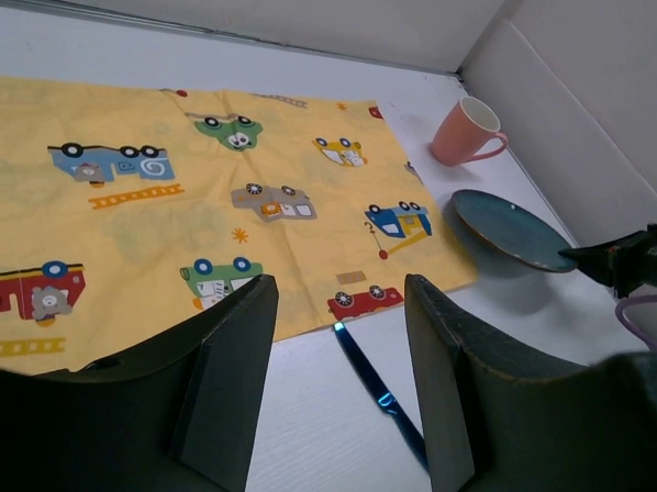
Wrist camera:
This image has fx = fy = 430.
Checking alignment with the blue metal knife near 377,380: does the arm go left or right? right
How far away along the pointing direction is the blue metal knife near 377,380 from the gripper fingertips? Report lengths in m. approximately 0.086 m
